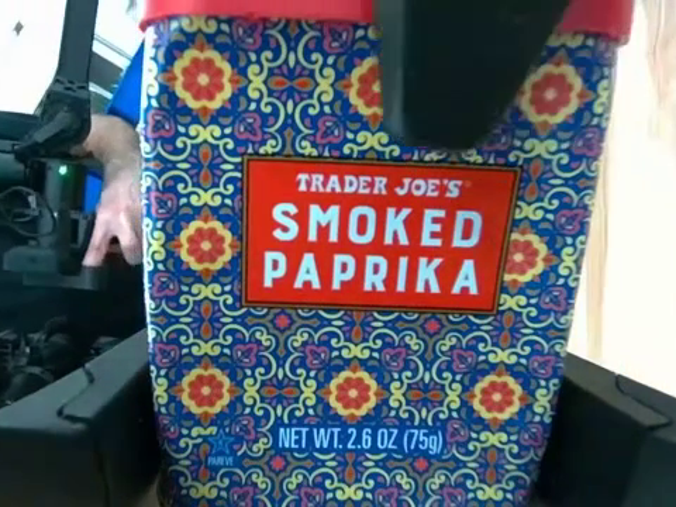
Of the spot at (x=302, y=288) and the spot at (x=21, y=27), which lies nearer to the camera? Tell me briefly. Looks like the spot at (x=302, y=288).
Distance of the spot at (x=341, y=437) relative to the spot at (x=21, y=27)? Tell me briefly. 429.9 cm
Distance, the spot at (x=604, y=473) to the spot at (x=179, y=373)? Tell me briefly. Approximately 6.3 cm.
Tell me how far into the scene the spot at (x=344, y=237) sits, measured from the camera. Answer in a sentence. It's 6.2 cm away.
The spot at (x=341, y=437) is how far from the camera? Answer in a sentence. It's 6.9 cm away.
How far off is the spot at (x=604, y=473) from whoever took this picture? Tell me briefly. 6.9 cm or so.
What distance is the spot at (x=179, y=373) from the camera at? Answer in a sentence. The spot at (x=179, y=373) sits about 6.4 cm away.
How long would a straight line from the spot at (x=302, y=288) to the spot at (x=286, y=245) be? Tell me briefly. Just about 0.6 cm.
